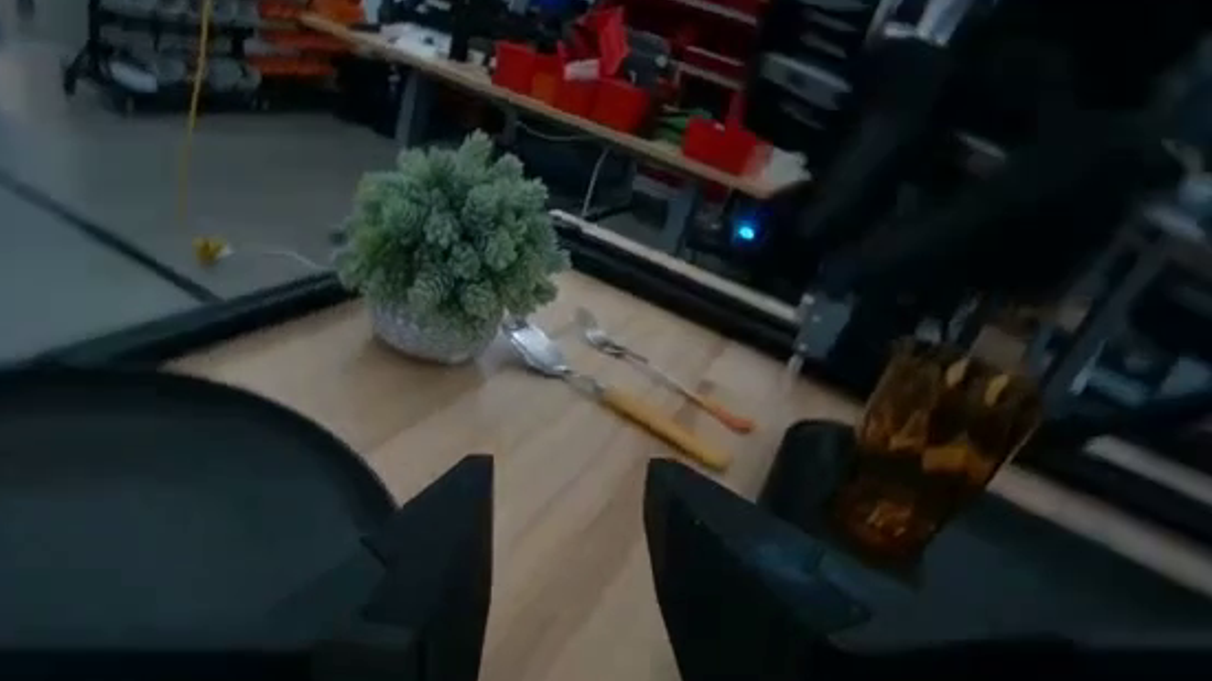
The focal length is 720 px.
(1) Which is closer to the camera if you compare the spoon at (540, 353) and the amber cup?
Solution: the amber cup
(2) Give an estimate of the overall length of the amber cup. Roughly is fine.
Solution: 0.13 m
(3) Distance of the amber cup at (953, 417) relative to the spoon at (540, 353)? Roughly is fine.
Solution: 0.26 m
